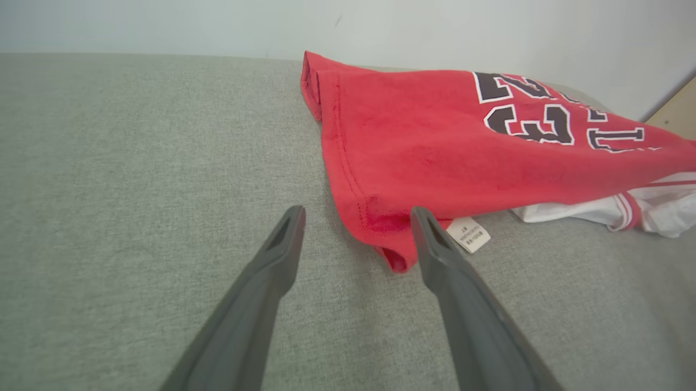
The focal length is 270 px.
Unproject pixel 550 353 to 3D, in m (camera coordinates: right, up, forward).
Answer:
(0.119, -0.088, 0.147)

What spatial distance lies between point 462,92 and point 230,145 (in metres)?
0.197

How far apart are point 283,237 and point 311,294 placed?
57mm

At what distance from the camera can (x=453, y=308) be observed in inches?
2.78

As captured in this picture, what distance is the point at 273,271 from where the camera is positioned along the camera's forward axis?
0.247 feet

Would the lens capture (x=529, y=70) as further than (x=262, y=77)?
Yes

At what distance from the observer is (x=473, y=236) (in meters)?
0.177

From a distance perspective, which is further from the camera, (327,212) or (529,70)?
(529,70)

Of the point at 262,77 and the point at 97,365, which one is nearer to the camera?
the point at 97,365

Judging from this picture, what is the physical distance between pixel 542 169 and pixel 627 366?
13.8 centimetres

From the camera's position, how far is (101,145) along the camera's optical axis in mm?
162

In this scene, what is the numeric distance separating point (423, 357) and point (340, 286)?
0.181 ft

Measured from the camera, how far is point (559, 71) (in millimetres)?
672

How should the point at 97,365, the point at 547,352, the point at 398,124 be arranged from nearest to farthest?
the point at 97,365 → the point at 547,352 → the point at 398,124

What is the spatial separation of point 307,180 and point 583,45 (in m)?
0.867

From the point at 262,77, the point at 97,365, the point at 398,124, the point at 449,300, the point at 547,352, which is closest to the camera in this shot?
the point at 449,300

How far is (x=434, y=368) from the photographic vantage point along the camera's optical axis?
128mm

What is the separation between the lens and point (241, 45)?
432mm

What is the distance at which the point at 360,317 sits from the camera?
13.2 centimetres

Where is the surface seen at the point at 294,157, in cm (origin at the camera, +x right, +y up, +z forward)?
(-3.9, 3.5, 18.8)

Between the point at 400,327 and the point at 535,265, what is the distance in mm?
113

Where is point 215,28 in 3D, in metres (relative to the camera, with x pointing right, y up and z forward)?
(-0.210, 0.281, 0.402)

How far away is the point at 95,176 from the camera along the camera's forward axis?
147 mm
